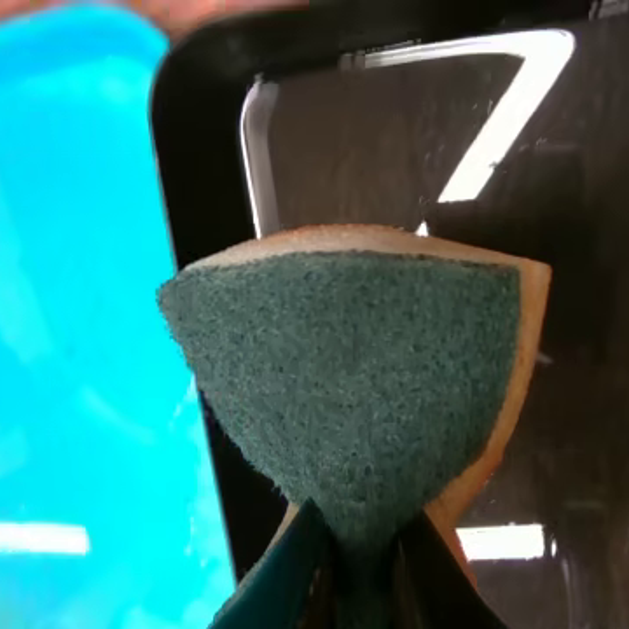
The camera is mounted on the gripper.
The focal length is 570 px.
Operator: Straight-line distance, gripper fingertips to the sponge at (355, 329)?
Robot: Estimated at 3.8 centimeters.
